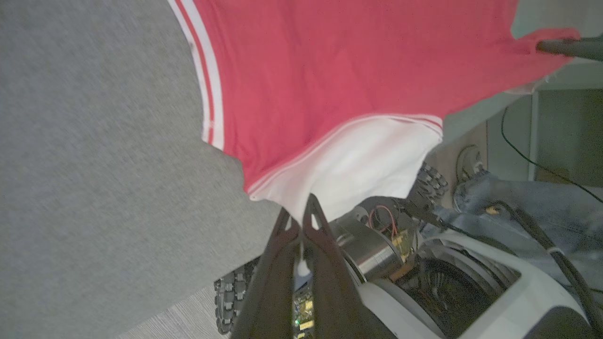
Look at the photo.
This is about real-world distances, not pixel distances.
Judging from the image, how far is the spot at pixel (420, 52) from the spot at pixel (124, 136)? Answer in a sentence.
They're about 27.9 cm apart.
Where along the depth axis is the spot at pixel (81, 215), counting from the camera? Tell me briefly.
Approximately 16.8 cm.
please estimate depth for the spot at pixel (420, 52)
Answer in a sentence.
I'd estimate 23.2 cm.
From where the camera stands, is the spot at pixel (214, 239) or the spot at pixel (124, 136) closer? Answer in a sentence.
The spot at pixel (124, 136) is the nearer one.
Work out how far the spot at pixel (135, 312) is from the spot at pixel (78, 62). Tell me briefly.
Roughly 21.9 cm in a straight line.
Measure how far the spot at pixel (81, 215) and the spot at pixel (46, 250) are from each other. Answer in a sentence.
I get 4.0 cm.
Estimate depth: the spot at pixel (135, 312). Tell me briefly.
About 21.7 cm from the camera.
